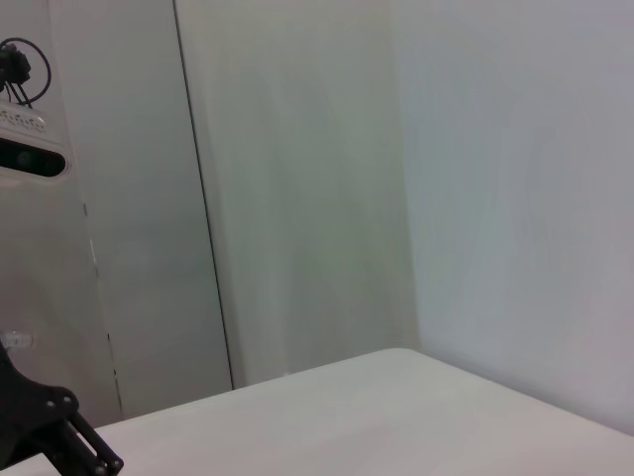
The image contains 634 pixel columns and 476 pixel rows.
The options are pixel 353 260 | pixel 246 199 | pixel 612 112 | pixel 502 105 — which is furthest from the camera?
pixel 246 199

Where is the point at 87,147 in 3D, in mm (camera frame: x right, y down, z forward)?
(-622, -245, 1595)

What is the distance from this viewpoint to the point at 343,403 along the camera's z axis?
657 millimetres

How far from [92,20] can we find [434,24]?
1240 millimetres

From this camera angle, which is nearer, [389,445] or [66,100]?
[389,445]

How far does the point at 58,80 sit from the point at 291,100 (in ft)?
2.421

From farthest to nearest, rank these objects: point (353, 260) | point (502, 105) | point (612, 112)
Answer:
point (353, 260) > point (502, 105) > point (612, 112)

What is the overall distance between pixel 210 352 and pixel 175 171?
0.534 m

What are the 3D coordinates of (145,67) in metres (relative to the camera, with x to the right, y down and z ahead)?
(-0.483, -0.466, 1.638)

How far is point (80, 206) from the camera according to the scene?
159.9 centimetres

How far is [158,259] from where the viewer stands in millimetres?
1681

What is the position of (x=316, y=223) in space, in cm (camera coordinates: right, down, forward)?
(-1.4, -3.2, 117.4)

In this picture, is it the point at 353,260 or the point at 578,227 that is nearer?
the point at 578,227

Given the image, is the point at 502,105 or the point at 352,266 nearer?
the point at 502,105

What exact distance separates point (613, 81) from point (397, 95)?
27.8cm

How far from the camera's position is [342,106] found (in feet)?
3.381

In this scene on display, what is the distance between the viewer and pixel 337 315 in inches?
45.49

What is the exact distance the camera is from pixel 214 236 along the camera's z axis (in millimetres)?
1683

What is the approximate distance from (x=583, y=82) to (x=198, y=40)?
1.222 metres

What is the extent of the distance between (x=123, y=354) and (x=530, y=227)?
137.1 centimetres

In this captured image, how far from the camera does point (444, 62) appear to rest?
630mm

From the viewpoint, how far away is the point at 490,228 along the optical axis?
61.6cm

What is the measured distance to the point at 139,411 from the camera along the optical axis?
1.692 m
